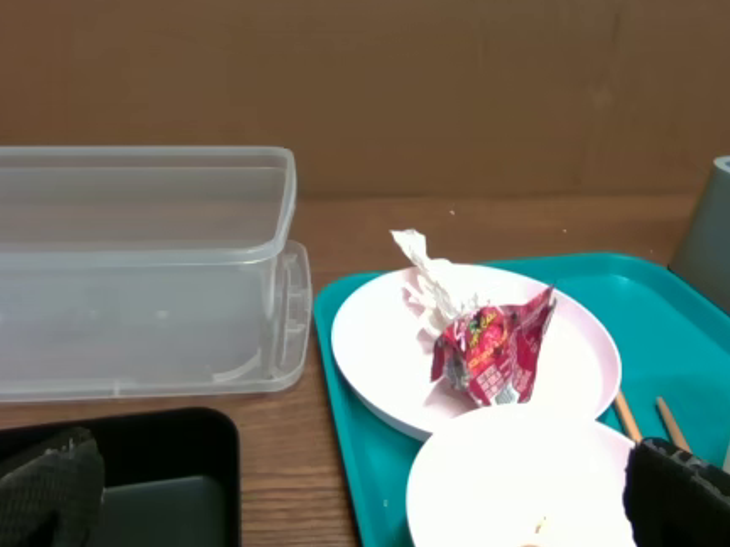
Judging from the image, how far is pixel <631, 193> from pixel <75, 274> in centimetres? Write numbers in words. Sixty centimetres.
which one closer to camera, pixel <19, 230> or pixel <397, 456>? Pixel <397, 456>.
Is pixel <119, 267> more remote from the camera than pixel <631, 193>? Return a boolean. False
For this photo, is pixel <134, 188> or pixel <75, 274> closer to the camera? Pixel <75, 274>.
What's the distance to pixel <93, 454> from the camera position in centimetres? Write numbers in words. Nine centimetres.
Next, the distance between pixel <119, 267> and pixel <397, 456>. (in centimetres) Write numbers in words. Eighteen centimetres.
